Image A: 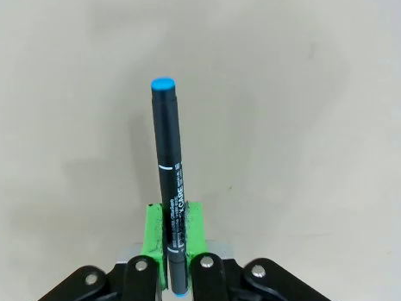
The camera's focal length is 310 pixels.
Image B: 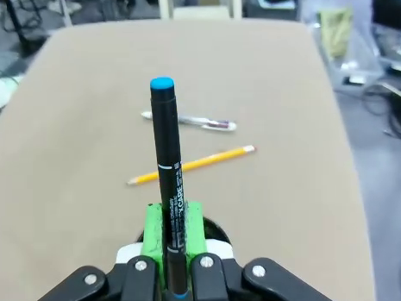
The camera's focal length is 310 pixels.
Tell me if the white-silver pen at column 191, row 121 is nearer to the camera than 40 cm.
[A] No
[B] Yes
[A]
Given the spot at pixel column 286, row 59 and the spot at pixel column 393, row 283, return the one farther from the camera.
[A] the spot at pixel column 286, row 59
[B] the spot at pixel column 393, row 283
[B]
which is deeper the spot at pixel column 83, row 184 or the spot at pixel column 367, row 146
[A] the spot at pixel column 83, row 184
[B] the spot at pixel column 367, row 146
[B]
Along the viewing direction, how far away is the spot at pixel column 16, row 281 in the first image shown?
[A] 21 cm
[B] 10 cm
[A]
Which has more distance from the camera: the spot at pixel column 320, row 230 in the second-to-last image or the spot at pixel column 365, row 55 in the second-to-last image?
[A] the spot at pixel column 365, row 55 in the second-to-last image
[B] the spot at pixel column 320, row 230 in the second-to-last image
[B]
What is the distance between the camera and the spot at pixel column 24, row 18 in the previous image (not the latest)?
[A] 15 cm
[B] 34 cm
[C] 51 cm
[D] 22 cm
[A]
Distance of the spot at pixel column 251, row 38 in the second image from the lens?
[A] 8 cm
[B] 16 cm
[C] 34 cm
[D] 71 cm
[D]
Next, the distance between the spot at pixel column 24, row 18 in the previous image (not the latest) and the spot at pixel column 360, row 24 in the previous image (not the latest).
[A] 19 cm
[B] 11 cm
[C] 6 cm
[A]
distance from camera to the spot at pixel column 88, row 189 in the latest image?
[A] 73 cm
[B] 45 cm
[B]
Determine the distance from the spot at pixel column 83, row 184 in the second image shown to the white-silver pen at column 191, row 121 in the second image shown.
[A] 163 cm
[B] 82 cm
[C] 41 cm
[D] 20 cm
[D]
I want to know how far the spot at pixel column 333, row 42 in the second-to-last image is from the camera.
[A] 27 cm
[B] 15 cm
[B]
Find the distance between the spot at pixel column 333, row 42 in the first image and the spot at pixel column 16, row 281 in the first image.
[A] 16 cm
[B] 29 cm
[B]
